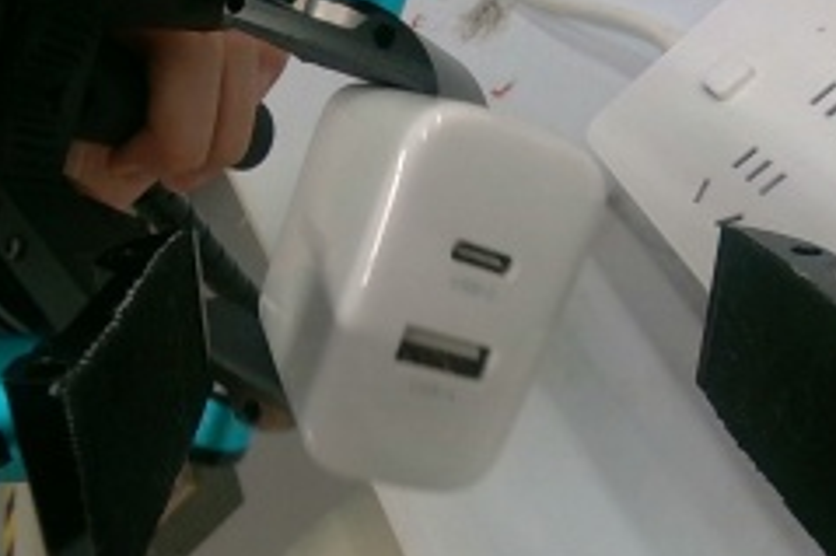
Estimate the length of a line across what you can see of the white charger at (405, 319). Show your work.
Actual size ≈ 4.7 cm
Endpoints: (351, 473), (480, 111)
Apparent size = √((480 - 351)² + (473 - 111)²) = 384 px
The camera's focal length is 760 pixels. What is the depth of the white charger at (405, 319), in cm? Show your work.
Depth = focal length × actual size / apparent size = 760 × 4.7 / 384 = 9.3 cm
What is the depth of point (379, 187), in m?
0.087
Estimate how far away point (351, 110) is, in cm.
10.7
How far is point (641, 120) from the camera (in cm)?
24.3
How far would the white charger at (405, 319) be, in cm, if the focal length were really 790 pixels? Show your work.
Depth = focal length × actual size / apparent size = 790 × 4.7 / 384 = 9.7 cm
